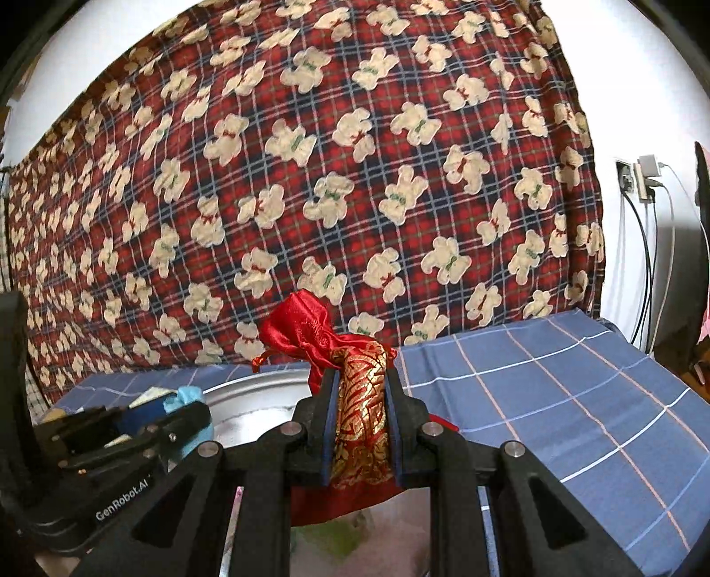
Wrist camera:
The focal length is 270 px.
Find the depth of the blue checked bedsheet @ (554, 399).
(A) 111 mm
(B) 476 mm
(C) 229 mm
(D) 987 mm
C
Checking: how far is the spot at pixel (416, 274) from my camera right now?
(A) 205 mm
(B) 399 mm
B
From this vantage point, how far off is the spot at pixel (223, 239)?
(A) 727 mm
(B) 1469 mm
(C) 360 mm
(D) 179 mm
C
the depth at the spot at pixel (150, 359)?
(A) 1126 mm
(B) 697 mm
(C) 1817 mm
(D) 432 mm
D
